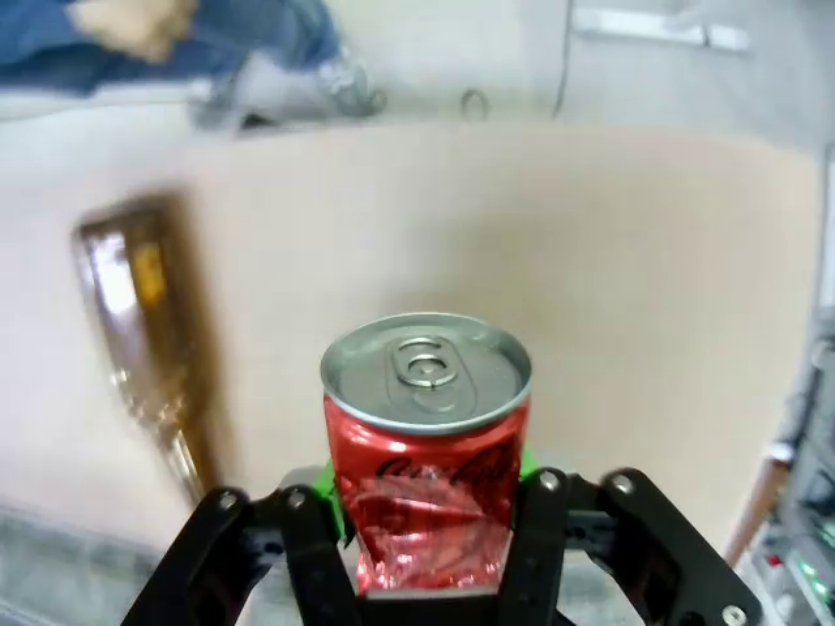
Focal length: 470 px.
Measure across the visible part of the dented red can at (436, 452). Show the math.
Physical size ≈ 4.6 cm
Edges: (330, 452), (522, 452)
Size in the image = 522 - 330 = 192 px
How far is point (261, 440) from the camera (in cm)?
22.8
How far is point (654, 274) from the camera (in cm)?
19.1
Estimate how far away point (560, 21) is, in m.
0.846
